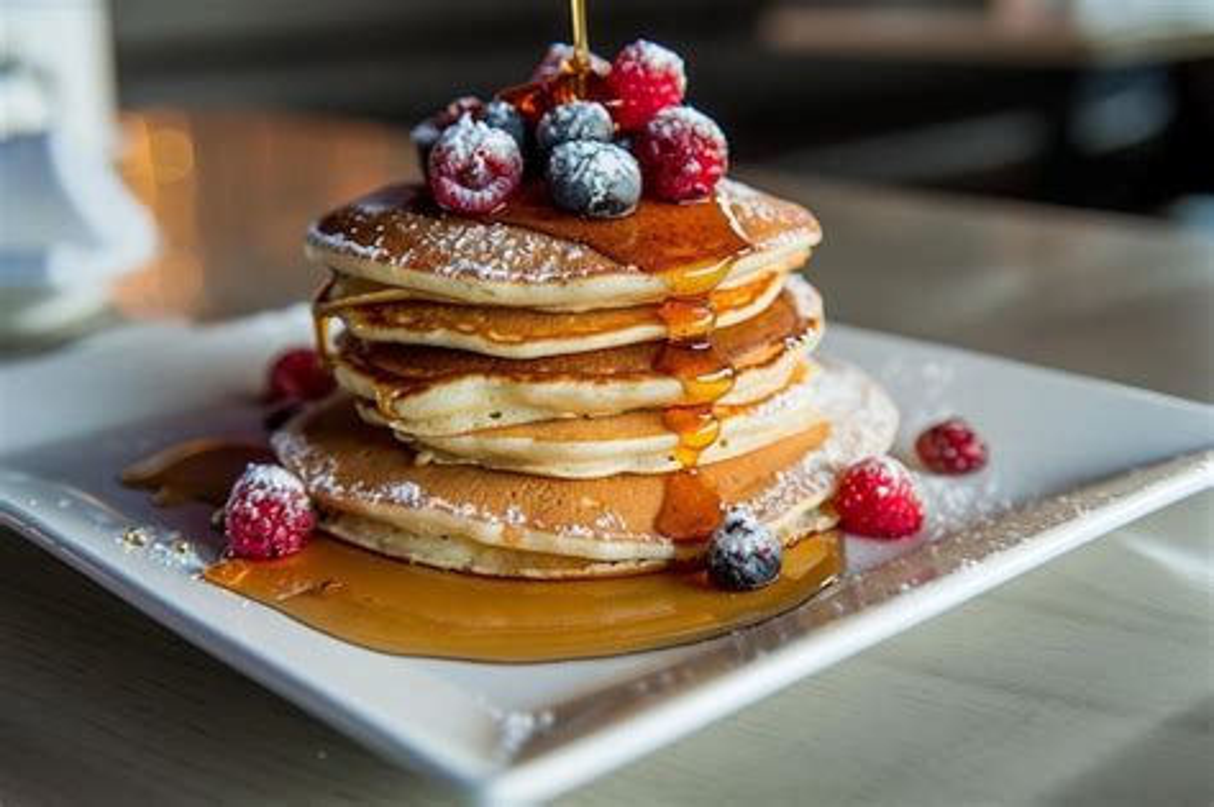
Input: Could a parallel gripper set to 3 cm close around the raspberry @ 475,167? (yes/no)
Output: yes
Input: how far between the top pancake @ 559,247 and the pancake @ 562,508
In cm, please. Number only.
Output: 5.1
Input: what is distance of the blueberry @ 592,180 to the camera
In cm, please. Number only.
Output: 48.9
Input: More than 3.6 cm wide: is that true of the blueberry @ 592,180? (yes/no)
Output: no
